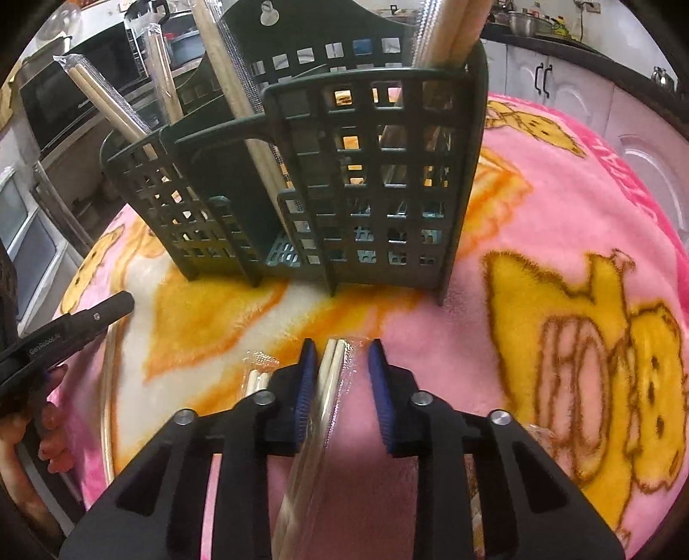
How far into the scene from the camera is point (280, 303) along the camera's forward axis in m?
0.143

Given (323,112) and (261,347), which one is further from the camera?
(261,347)

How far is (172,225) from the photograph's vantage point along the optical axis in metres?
0.129

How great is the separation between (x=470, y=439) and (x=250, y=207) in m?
0.134

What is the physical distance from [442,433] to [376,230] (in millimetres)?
78

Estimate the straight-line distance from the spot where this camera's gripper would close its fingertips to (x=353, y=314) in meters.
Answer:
0.022

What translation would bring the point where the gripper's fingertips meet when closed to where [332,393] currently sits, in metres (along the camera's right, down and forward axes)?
(-0.005, 0.012, -0.021)

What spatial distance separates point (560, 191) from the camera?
16.1 centimetres

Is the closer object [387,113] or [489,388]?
[387,113]

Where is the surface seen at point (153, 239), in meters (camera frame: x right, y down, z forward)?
(-0.193, -0.044, 0.217)

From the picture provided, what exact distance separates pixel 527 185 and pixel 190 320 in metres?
0.273

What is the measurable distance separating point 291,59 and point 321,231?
0.327ft

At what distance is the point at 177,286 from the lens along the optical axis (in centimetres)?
16.7

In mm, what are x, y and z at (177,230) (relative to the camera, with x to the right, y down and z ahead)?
(-97, -31, 131)

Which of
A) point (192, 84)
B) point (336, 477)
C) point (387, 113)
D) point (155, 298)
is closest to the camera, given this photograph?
point (387, 113)

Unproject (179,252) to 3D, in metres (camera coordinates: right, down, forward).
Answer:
(-0.108, -0.020, 0.150)

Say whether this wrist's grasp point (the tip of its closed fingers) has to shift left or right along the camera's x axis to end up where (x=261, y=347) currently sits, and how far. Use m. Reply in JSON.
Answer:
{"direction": "left", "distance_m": 0.043}

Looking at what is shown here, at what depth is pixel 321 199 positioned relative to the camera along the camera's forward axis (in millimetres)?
98

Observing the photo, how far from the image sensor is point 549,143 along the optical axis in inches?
8.72

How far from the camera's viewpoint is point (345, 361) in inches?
4.64

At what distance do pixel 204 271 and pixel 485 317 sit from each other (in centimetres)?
17.5

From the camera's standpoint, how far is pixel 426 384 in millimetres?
106

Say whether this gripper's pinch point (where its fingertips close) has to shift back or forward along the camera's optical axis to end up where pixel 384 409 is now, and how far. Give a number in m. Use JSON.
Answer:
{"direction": "back", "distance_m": 0.049}

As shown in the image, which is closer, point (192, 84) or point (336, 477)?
point (336, 477)

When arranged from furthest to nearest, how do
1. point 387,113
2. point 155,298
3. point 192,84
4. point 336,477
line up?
point 155,298 → point 192,84 → point 336,477 → point 387,113

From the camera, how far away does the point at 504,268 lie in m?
0.131
